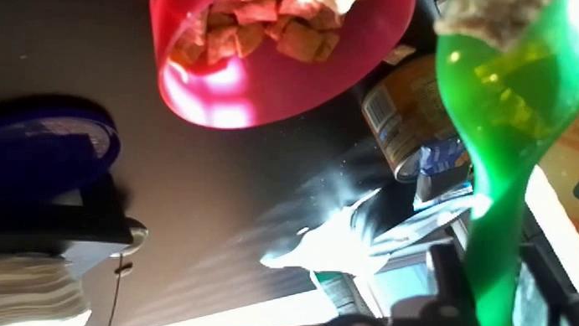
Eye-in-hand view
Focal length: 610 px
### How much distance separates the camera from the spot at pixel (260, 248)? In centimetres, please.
69.5

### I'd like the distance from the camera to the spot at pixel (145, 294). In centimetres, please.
67.8

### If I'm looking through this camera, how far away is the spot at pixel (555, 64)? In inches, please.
4.9

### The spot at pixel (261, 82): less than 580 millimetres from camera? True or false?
True

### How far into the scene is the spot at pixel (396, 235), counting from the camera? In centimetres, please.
70.6

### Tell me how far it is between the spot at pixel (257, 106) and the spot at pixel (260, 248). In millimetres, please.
385

